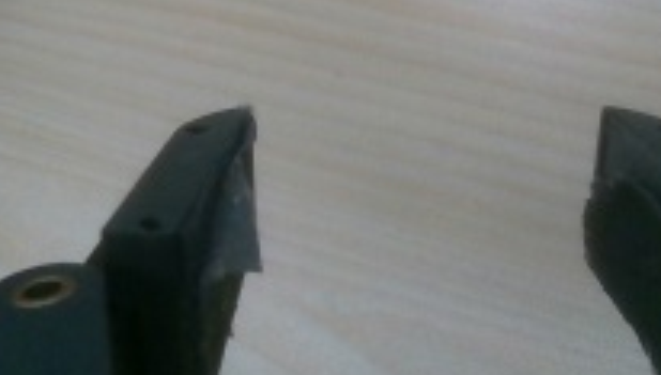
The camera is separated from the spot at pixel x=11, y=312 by 66 millimeters.
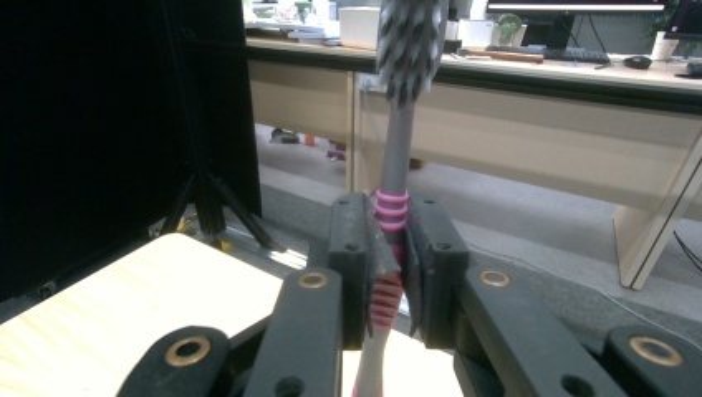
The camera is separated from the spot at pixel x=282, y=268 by 1462 millimeters.
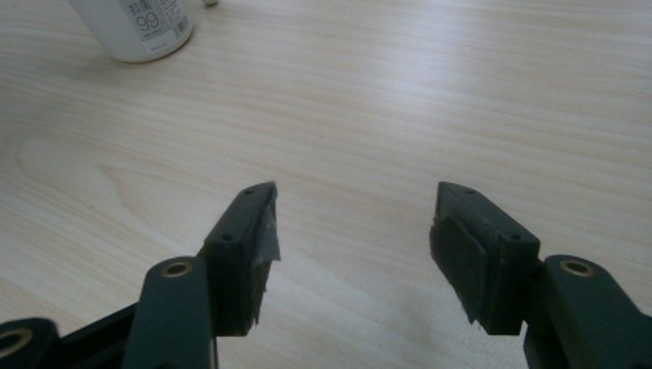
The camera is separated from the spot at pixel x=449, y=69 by 212 millimeters.
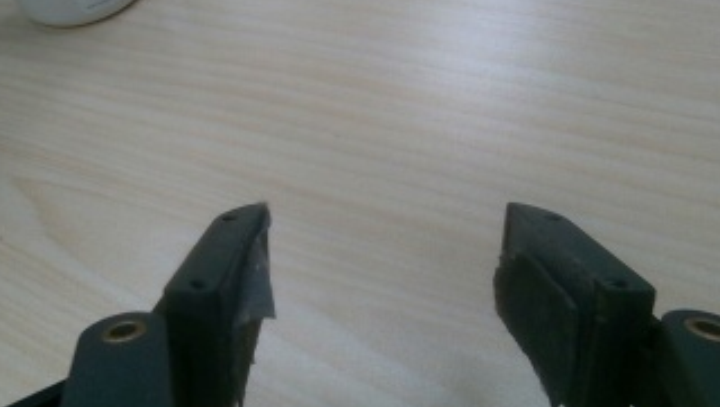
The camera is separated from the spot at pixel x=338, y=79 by 208 millimeters.
